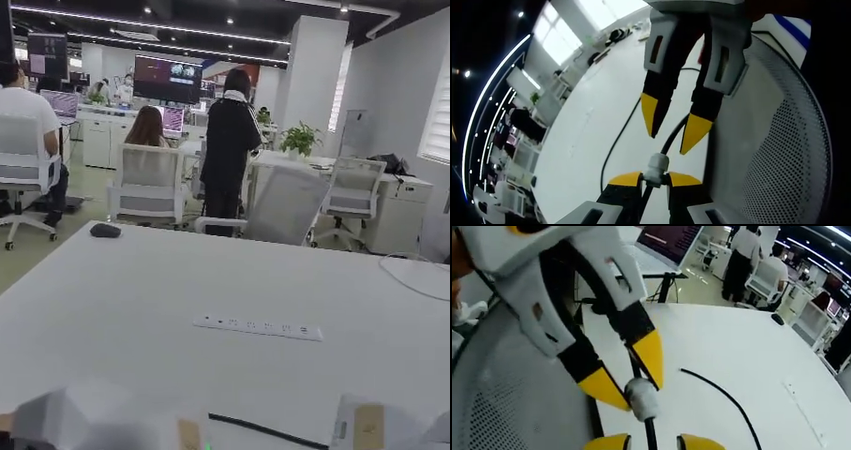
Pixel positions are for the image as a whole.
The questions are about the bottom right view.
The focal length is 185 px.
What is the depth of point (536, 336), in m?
0.091
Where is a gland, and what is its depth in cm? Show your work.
Location: (642, 399)
Edge pixels: (634, 377), (650, 418)
Size in the image = √((650 - 634)² + (418 - 377)²) = 44 px
True size ≈ 3.2 cm
Depth = focal length · true size / size in the image = 185 · 3.2 / 44 = 13.5 cm
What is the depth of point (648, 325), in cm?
12.0
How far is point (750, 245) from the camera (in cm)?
235.9
